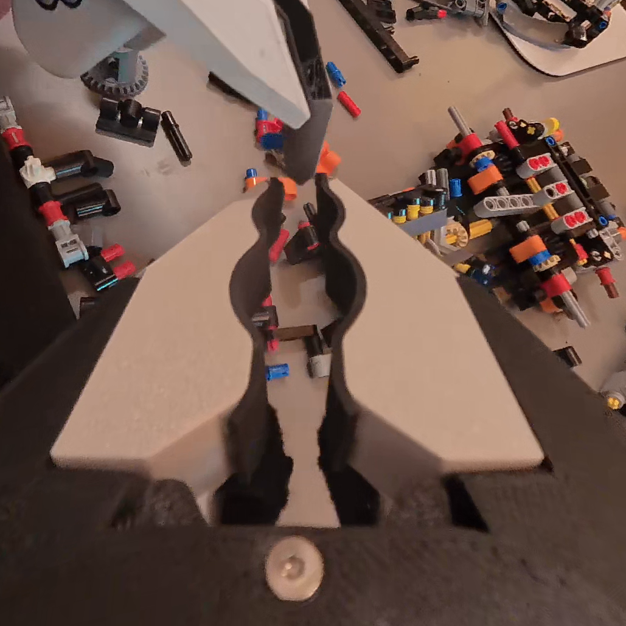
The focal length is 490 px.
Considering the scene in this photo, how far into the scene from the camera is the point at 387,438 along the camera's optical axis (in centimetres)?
7.2

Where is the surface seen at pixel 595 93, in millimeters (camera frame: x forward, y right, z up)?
(341, 207, 162)

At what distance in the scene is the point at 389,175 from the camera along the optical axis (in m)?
0.245

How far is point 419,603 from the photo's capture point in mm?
53

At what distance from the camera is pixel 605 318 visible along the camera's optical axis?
0.274 metres

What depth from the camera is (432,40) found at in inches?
11.44

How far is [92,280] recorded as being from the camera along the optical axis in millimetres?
171

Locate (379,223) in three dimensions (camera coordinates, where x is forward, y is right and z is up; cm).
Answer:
(10.9, 1.5, 2.1)

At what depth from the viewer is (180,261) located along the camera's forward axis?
0.097 m

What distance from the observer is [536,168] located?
23.6cm

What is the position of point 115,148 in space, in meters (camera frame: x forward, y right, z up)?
(0.193, -0.082, 0.069)

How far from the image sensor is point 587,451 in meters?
0.070
